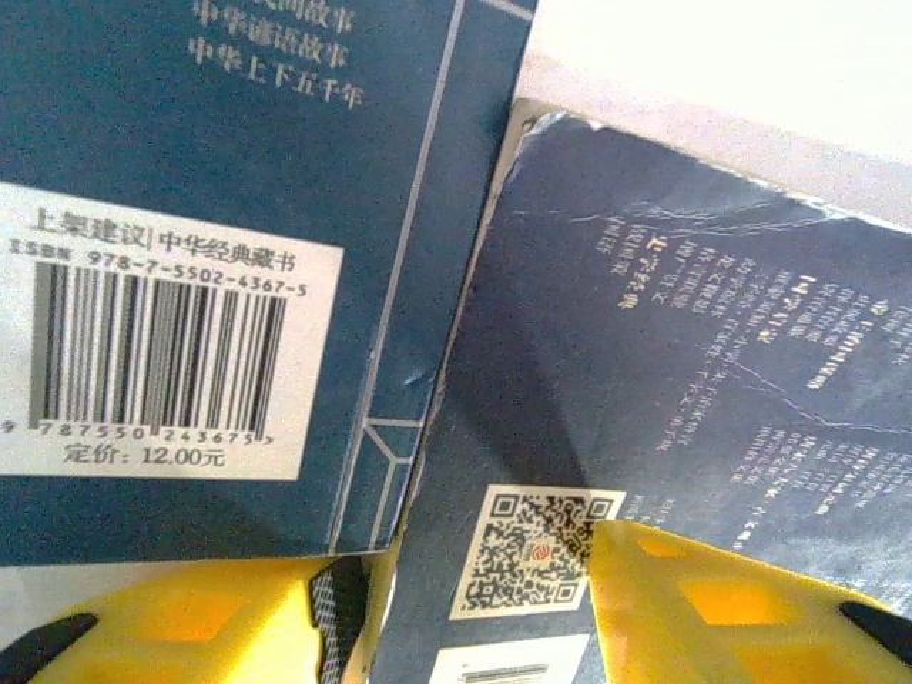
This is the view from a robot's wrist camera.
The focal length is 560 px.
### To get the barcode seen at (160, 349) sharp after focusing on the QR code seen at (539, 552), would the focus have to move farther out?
No

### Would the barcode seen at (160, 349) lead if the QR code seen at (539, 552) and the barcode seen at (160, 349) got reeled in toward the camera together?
Yes

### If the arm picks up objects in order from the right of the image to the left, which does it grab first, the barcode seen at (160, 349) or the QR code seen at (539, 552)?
The QR code

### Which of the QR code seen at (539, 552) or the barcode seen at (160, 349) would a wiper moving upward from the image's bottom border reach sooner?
The QR code

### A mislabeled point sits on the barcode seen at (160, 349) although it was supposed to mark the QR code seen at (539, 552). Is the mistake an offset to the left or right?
Left

